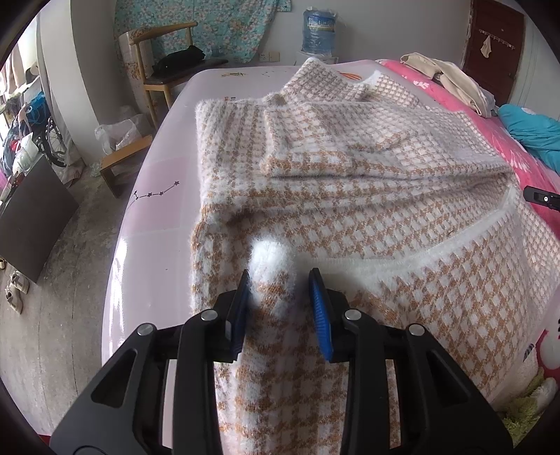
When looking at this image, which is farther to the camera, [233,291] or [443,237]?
[443,237]

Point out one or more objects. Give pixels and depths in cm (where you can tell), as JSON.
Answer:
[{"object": "fuzzy white-and-tan houndstooth sweater", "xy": [350, 195], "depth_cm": 15.7}, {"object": "wooden chair", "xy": [157, 87], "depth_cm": 76.8}, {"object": "dark board", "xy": [31, 217]}, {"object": "water jug", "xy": [318, 31]}, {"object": "pale lilac sheet", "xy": [161, 195], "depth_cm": 18.0}]

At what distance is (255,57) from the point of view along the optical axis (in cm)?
134.3

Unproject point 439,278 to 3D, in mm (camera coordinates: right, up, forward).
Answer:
(108, -38, 115)

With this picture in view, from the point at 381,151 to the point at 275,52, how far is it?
1.776m

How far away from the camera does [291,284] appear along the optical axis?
109 mm

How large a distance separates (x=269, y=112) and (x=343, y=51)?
1929 mm

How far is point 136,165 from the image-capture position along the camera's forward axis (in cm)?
87.2

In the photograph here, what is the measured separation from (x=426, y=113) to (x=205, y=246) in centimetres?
35.6

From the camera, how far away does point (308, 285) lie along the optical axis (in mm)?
114

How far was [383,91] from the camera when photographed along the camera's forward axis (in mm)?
321

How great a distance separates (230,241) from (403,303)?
0.389 feet

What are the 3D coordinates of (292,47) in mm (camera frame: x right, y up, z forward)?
(85, 1454, 1326)

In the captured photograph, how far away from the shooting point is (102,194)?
0.843 metres

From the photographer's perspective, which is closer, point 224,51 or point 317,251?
point 317,251

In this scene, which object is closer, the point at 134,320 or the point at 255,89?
the point at 134,320

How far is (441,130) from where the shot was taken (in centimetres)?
22.0

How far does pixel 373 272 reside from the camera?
0.129m
